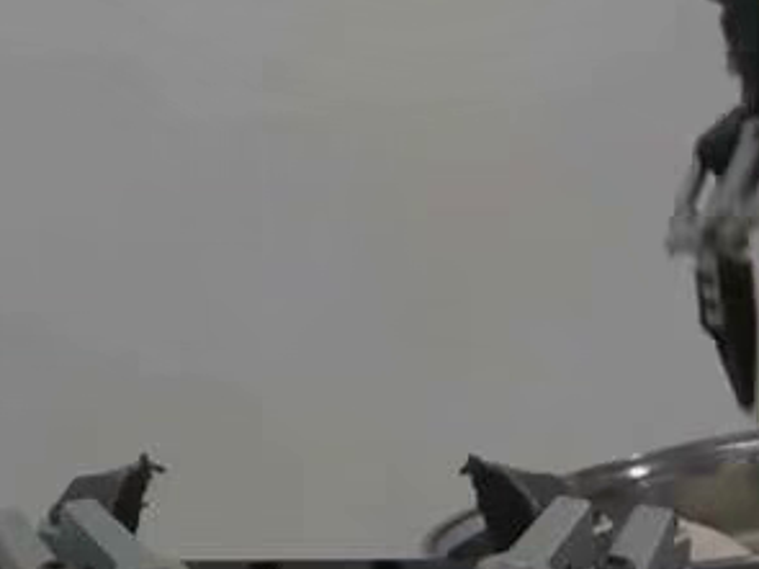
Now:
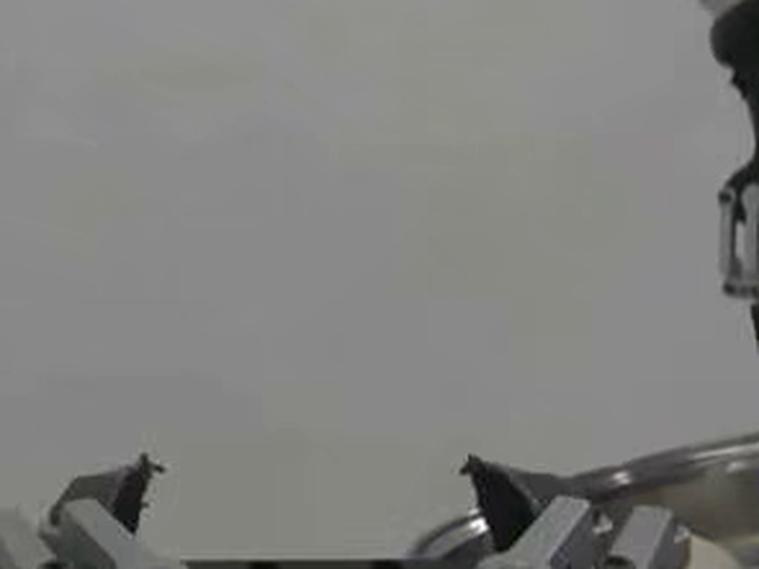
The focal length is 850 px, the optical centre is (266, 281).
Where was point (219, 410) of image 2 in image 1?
[225, 408]
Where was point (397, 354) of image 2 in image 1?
[403, 353]
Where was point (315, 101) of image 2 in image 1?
[321, 100]
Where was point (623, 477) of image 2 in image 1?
[632, 474]
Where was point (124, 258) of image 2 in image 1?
[131, 256]
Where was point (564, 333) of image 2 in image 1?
[570, 333]
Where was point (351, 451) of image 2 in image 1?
[356, 450]
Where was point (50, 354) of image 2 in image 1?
[56, 350]
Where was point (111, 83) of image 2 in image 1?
[119, 81]
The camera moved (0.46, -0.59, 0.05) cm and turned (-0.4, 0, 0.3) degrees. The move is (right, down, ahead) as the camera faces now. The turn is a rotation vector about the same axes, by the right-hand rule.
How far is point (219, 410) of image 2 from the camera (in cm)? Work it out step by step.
In image 1: (225, 408)
Lens distortion: small
Without the rotation = (225, 408) rotated by (0.4, 0, -0.3) degrees = (226, 402)
Parallax in y = 402 - 410 = -8 px, too small to triangulate
Depth ≈ 68.1 cm
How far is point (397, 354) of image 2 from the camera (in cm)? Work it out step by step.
In image 1: (403, 353)
Lens distortion: small
Without the rotation = (403, 353) rotated by (0.4, 0, -0.3) degrees = (403, 346)
Parallax in y = 346 - 354 = -8 px, too small to triangulate
Depth ≈ 70.7 cm
